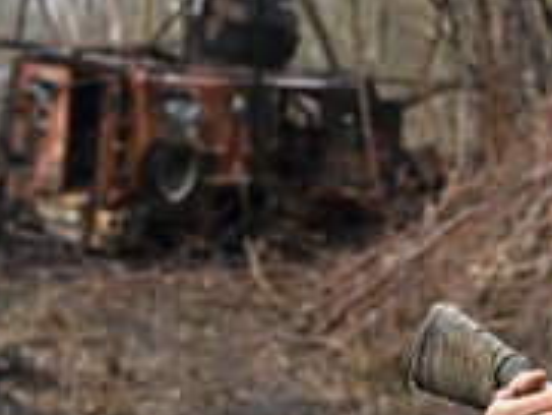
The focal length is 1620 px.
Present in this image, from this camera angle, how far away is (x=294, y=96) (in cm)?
1410

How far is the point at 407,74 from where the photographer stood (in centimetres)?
2107

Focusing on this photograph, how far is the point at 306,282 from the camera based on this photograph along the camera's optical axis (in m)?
12.6

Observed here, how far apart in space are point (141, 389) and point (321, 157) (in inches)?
197

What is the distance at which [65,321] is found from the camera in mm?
11397

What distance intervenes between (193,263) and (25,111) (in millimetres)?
2061

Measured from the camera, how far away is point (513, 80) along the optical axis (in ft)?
41.0

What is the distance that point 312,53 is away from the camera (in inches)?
1052

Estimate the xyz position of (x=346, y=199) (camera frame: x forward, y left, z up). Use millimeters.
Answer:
(14258, -619, 66)

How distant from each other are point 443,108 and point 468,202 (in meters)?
6.90

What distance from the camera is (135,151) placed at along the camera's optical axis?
13487 millimetres

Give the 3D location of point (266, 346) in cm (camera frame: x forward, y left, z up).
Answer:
(1099, 6, -94)

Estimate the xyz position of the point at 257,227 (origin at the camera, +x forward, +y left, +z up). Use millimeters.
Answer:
(13998, 154, -173)

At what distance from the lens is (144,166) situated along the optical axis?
1354cm

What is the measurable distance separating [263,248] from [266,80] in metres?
1.43

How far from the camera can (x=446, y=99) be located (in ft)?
59.1

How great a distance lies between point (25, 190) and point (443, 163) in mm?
3943
